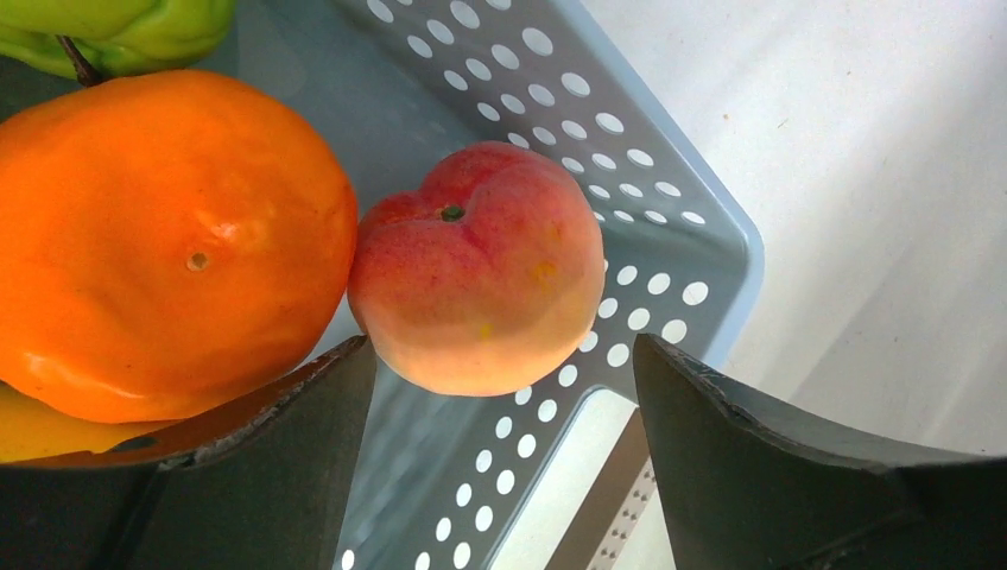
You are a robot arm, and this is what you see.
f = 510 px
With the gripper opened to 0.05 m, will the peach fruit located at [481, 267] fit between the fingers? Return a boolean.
false
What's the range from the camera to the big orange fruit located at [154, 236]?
about 0.103 m
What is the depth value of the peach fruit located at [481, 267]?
about 0.128 m
